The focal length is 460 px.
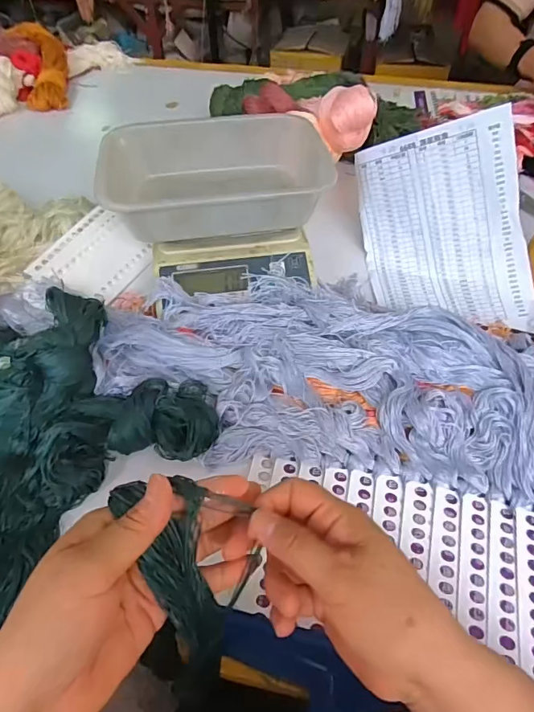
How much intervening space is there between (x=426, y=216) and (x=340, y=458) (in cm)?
35.7

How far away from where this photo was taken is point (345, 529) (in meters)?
0.262

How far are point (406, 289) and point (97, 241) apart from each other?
43.5 cm

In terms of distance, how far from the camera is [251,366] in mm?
491

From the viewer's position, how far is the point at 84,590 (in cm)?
21.4

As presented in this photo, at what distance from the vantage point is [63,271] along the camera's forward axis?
60.0 cm

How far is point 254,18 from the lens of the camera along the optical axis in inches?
81.79

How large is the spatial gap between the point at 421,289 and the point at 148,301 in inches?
14.37

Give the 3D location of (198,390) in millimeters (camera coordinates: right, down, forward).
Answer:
(-73, 36, 482)

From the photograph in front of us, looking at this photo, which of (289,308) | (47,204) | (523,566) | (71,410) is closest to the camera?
(523,566)

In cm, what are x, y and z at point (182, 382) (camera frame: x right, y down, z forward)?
(-9.0, 2.9, 48.6)

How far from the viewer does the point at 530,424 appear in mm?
436

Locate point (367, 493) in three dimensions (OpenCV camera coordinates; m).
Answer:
(0.096, 0.131, 0.437)

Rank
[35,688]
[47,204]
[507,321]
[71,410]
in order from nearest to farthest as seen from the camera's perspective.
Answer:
[35,688] → [71,410] → [507,321] → [47,204]

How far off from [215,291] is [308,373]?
172mm

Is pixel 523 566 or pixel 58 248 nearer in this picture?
pixel 523 566

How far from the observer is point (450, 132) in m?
0.558

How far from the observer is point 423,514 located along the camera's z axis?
424mm

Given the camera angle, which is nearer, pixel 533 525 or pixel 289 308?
pixel 533 525

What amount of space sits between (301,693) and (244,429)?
0.712ft

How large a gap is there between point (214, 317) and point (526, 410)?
1.107 feet

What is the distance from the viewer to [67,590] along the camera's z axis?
0.214m
